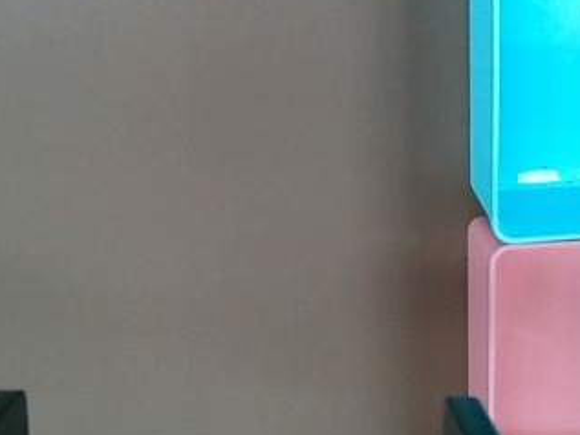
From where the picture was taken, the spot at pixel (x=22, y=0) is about 54cm away.
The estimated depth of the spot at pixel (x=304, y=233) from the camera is 60cm.
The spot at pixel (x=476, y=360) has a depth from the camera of 59cm.
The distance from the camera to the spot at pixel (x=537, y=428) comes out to 65cm.
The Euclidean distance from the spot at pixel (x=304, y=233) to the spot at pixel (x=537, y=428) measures 28cm.
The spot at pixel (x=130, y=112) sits 57cm from the camera.
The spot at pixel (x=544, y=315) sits 62cm from the camera.
